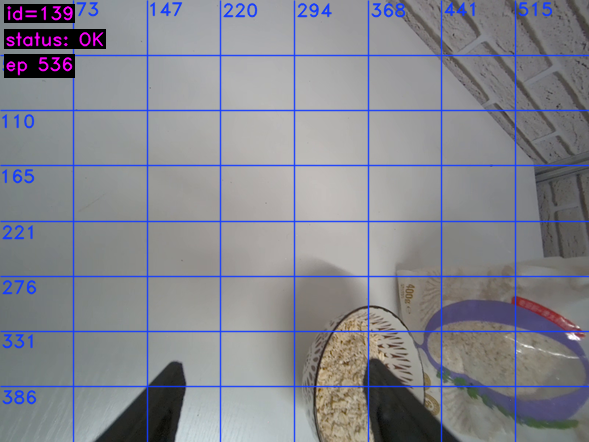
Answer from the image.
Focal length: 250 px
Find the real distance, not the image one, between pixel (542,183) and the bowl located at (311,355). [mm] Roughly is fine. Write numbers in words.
Eight hundred twenty millimetres.
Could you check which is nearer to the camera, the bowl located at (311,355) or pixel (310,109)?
The bowl located at (311,355).
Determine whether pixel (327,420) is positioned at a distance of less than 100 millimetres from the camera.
No.
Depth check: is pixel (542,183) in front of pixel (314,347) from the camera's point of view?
No.
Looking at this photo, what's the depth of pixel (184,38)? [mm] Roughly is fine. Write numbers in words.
Two hundred twenty-one millimetres.
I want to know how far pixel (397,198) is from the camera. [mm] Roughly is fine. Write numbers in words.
Three hundred thirty-four millimetres.
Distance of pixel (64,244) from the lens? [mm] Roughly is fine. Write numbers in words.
One hundred forty-eight millimetres.
